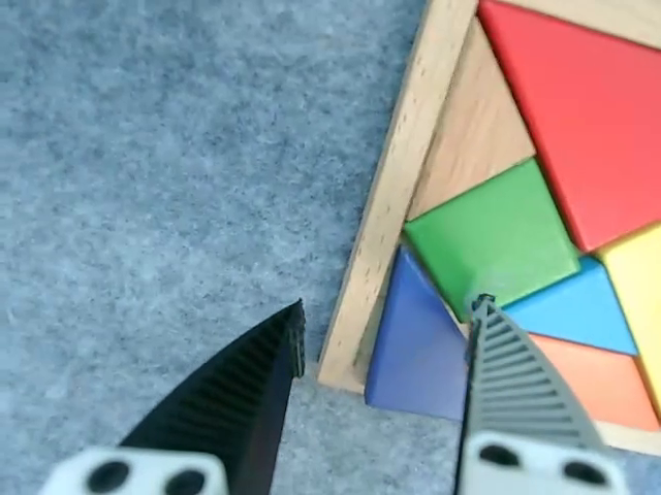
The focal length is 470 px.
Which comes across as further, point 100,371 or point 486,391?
point 100,371

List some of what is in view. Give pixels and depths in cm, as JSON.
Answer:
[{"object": "green square", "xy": [495, 238], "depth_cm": 11.9}]

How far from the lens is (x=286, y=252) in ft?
0.439

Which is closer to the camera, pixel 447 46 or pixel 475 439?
pixel 475 439

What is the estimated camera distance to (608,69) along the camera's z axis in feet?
0.339

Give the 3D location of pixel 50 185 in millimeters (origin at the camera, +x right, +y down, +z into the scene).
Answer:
(-75, -17, 126)

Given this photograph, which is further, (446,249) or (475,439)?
(446,249)

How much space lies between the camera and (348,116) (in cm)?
11.8

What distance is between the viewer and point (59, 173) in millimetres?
125

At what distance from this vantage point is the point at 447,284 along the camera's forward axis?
0.406ft

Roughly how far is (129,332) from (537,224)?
0.401 feet

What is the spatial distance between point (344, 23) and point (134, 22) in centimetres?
4.9

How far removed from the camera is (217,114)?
11.8 centimetres

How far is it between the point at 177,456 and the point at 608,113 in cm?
11.4

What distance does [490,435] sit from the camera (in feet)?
0.256

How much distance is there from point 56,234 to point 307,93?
0.081 meters

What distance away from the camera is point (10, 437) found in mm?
165

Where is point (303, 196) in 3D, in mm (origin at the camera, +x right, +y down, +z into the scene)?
(-7, -14, 127)
